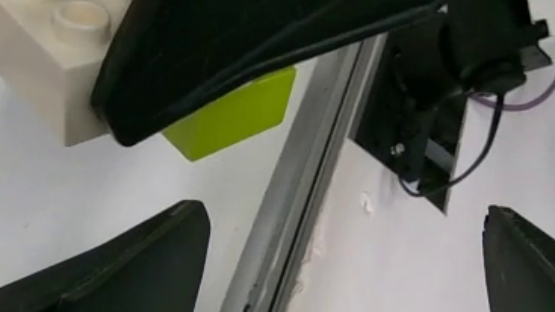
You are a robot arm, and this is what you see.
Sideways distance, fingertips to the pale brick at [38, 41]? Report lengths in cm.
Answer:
Left: 5.1 cm
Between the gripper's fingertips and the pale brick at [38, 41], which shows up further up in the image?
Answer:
The pale brick at [38, 41]
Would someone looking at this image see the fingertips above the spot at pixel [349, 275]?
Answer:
Yes
